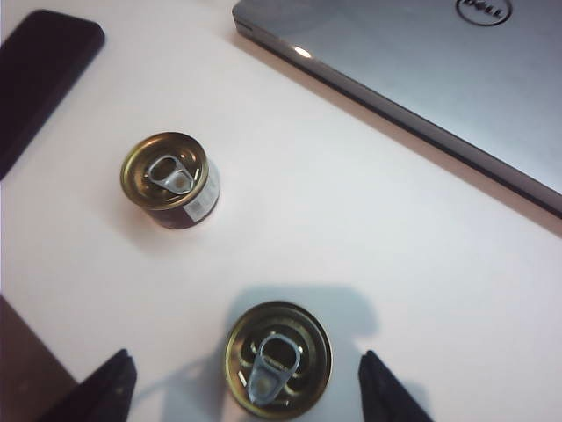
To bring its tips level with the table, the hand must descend 143 millimeters.
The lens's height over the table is 244 millimeters.
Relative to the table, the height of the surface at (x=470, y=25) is 20 millimeters.
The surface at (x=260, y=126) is 0 millimeters above the table.
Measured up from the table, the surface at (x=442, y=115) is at 22 millimeters.
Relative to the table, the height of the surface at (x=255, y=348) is 36 millimeters.
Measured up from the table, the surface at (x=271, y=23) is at 20 millimeters.
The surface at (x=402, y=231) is 0 millimeters above the table.
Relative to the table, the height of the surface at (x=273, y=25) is 20 millimeters.
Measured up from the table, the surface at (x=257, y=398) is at 36 millimeters.
